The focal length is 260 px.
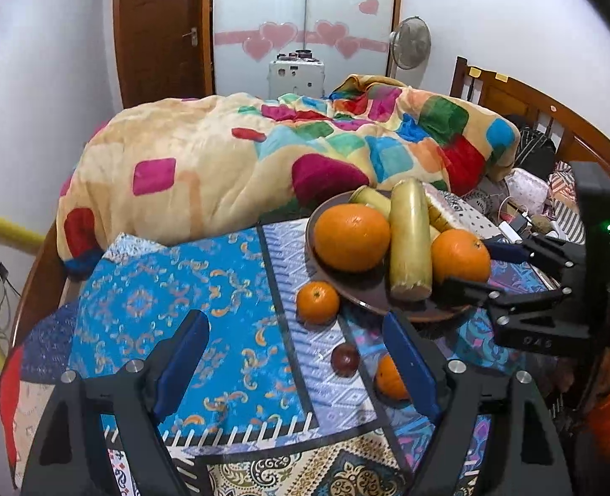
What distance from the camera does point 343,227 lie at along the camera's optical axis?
0.657 feet

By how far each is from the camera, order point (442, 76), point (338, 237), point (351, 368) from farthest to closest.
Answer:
point (442, 76)
point (338, 237)
point (351, 368)

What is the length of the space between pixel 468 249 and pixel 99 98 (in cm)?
258.6

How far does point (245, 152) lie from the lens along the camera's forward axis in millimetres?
479

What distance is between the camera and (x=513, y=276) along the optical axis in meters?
0.237

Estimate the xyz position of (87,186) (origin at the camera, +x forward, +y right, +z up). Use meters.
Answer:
(0.400, -0.466, 0.132)

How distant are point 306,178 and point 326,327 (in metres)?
0.286

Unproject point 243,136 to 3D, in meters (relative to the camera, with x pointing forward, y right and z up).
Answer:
(0.520, -0.133, 0.244)

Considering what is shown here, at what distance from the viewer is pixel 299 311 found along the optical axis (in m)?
0.196

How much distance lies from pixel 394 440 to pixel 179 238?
415 millimetres

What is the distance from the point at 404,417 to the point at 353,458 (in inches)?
1.79

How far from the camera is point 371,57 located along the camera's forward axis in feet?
5.459

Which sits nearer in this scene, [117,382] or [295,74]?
[117,382]

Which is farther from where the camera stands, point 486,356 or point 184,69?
point 184,69

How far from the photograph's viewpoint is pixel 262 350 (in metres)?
0.182

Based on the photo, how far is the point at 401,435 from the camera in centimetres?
13.1

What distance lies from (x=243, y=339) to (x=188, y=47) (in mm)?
2575

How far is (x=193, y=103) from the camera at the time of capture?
0.723 m

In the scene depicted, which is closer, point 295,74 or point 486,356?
point 486,356

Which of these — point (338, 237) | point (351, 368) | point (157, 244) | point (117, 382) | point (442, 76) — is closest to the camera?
point (117, 382)

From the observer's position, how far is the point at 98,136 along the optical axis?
1.490 ft

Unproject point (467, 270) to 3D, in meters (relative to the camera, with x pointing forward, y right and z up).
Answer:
(0.177, 0.130, -0.018)

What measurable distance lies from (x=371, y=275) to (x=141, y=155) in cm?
50.2
